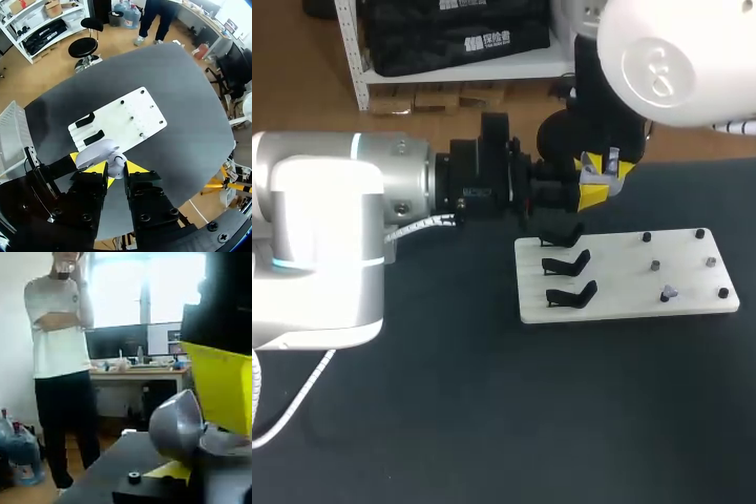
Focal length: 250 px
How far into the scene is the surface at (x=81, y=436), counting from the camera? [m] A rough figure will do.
Around 1.6 m

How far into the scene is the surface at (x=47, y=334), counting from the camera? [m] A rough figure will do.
Around 1.3 m

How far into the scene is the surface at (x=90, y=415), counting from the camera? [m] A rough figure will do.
Around 1.6 m

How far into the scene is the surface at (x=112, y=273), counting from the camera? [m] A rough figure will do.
Around 3.2 m

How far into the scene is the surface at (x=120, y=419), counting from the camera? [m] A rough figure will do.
Around 3.3 m

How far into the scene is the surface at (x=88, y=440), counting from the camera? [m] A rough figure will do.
Around 1.6 m

